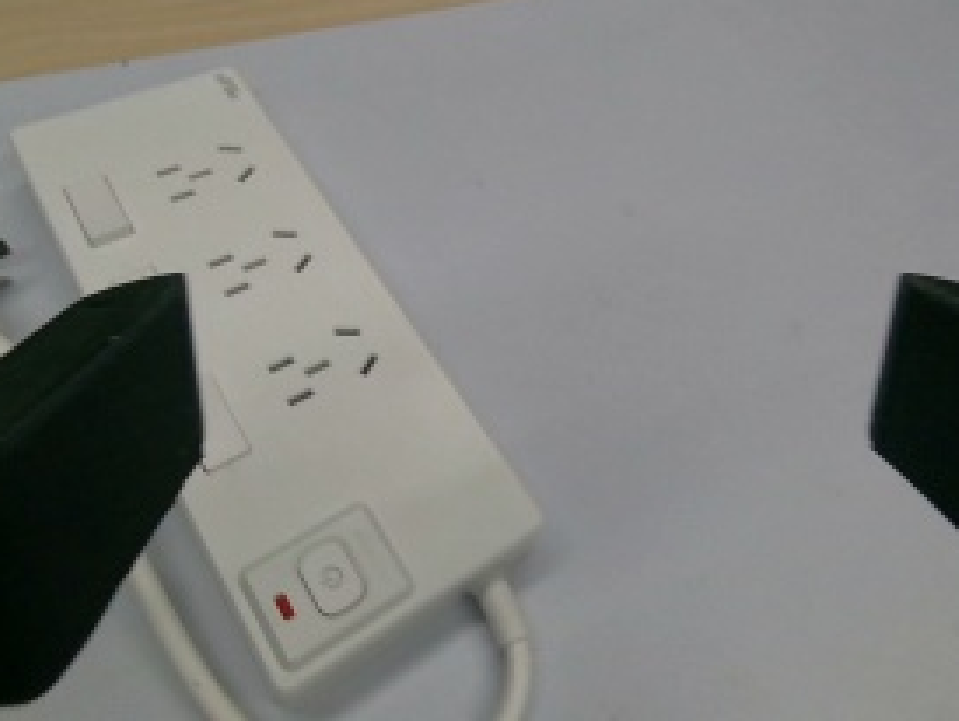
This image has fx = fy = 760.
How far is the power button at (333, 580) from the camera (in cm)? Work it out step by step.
Actual size ~ 1.8 cm
Edge pixels: (313, 546), (349, 606)
Size in pixels = sqrt((349 - 313)**2 + (606 - 546)**2) = 70 px
Depth = focal length * actual size / size in pixels = 760 * 1.8 / 70 = 19.5 cm
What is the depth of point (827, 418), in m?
0.282
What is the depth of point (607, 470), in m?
0.256
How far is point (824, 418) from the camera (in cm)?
28.1
